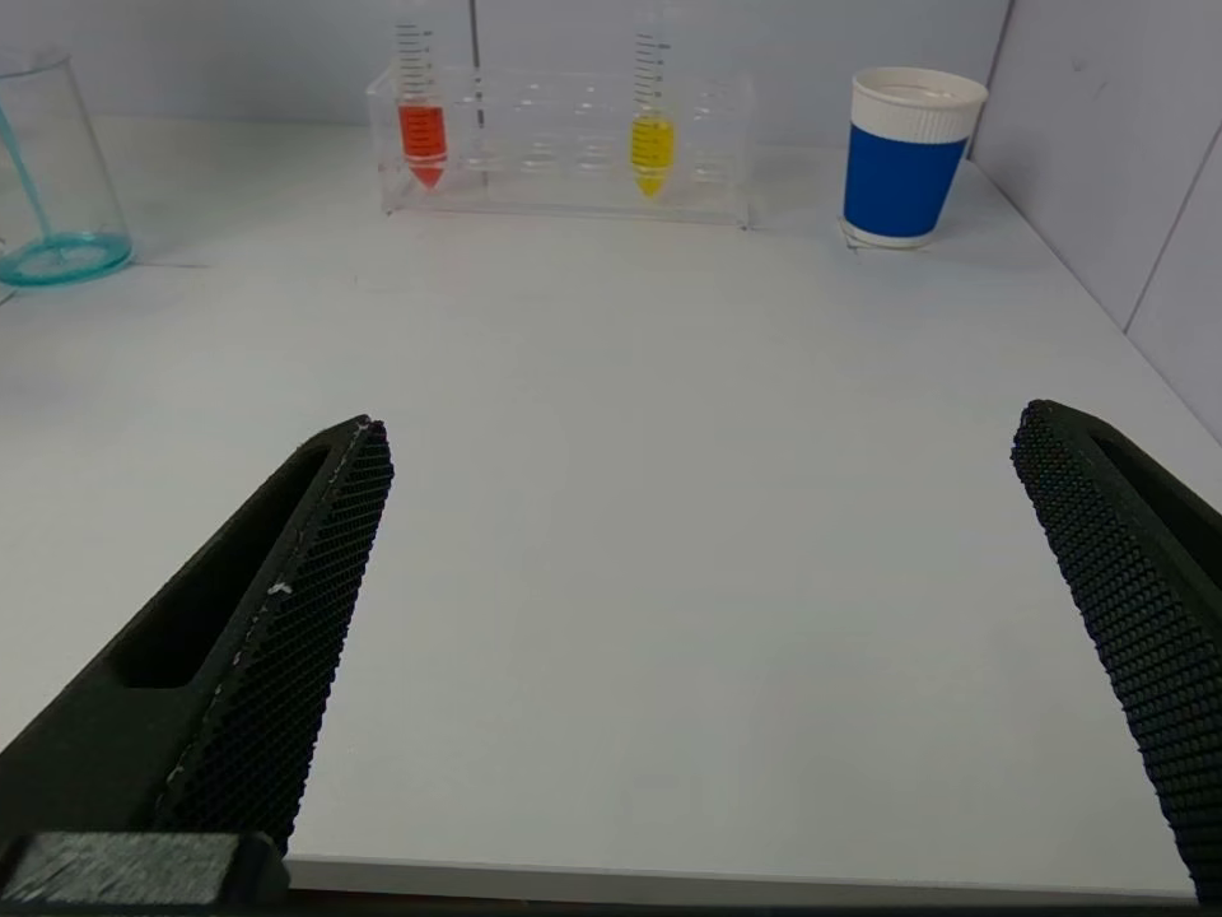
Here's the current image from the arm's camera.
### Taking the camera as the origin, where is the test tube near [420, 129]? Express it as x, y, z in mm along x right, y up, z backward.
(-135, 211, -512)

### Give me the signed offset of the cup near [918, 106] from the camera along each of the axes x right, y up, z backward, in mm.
(154, 200, -454)

